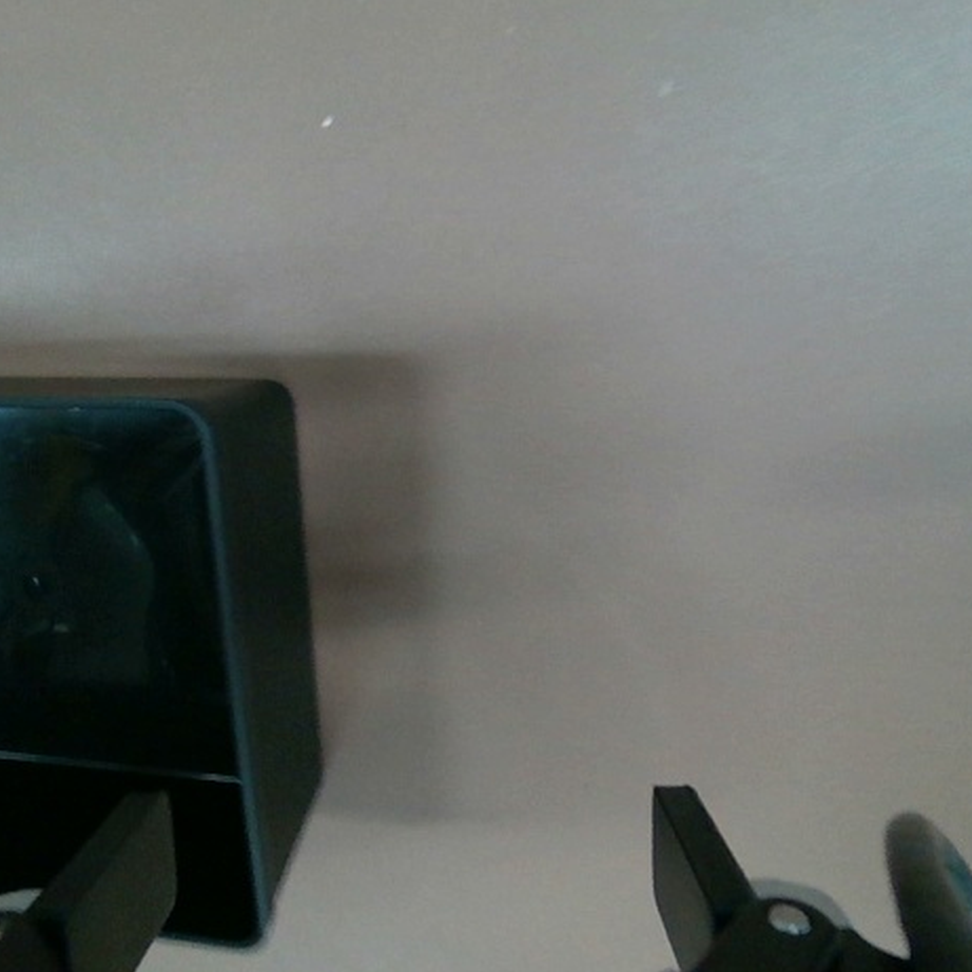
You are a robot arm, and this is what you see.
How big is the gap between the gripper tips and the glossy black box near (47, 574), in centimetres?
roughly 32.0 cm
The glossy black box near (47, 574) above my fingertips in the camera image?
yes
